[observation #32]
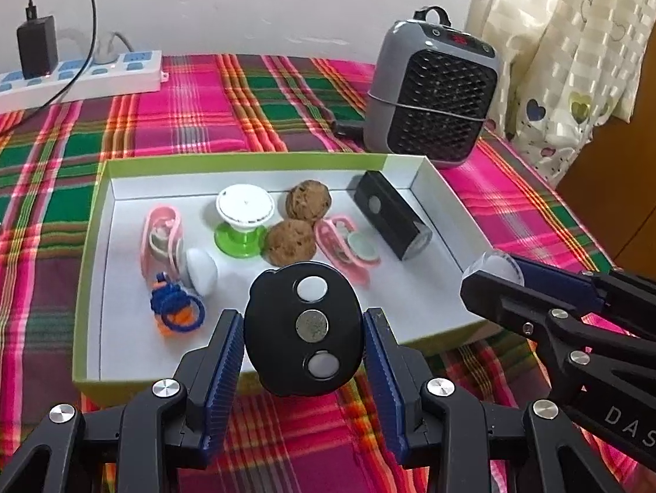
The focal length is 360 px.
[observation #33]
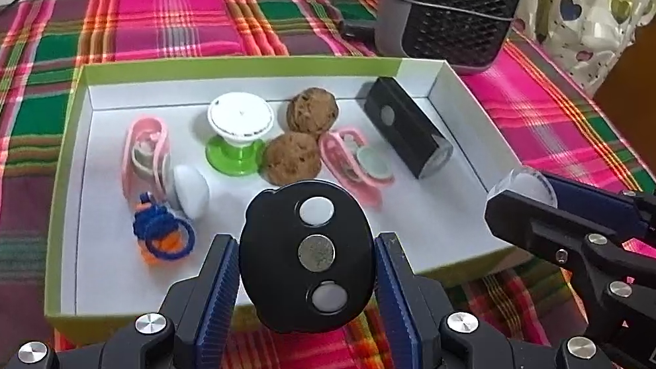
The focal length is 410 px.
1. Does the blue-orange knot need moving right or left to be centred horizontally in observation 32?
right
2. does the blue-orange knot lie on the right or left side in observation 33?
left
